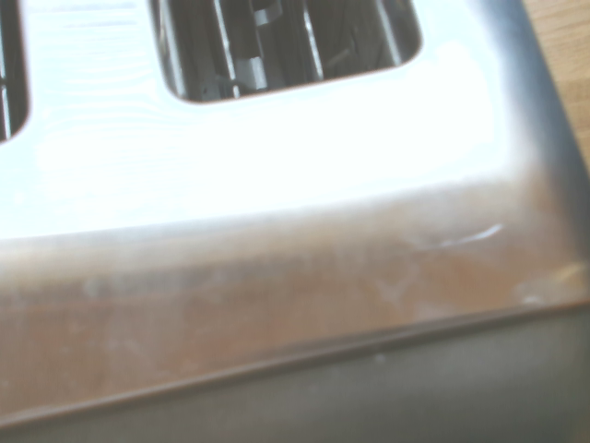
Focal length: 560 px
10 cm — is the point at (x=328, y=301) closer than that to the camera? Yes
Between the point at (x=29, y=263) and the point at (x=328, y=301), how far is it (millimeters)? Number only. 39
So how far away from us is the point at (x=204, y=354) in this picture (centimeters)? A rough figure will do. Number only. 7
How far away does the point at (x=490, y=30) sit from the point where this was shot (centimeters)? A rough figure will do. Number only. 8
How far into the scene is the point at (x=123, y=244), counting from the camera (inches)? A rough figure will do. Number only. 3
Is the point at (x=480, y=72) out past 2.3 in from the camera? Yes
